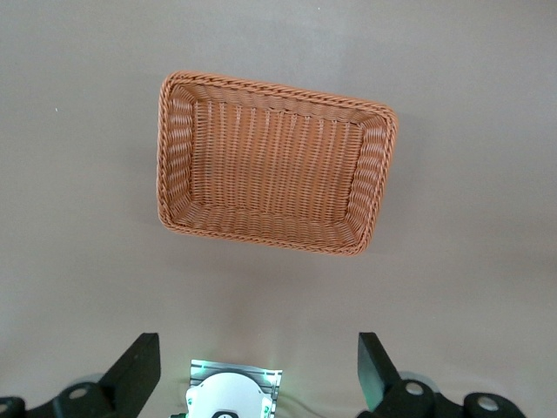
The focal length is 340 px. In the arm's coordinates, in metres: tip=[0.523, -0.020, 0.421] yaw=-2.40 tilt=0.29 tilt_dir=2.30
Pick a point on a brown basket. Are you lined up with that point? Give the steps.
Brown basket: pixel (271, 165)
Spot straight below the gripper: (274, 156)
Gap right in the image ≈ -0.004 m
Gap up in the image ≈ -0.014 m
Image right, in the arm's axes = (cos(yaw), sin(yaw)) = (cos(-2.40), sin(-2.40)) = (-0.737, -0.675)
Image up, in the arm's axes = (-sin(yaw), cos(yaw)) = (0.675, -0.737)
Move = gap right · image right + gap up · image up = -0.004 · (-0.737, -0.675) + (-0.014) · (0.675, -0.737) = (-0.007, 0.013) m
Target = tip + move = (0.523, -0.020) + (-0.007, 0.013) = (0.516, -0.007) m
Distance to move = √((-0.007)² + 0.013²) = 0.015 m
Lined up (within 0.02 m)? 0.015 < 0.02, so yes
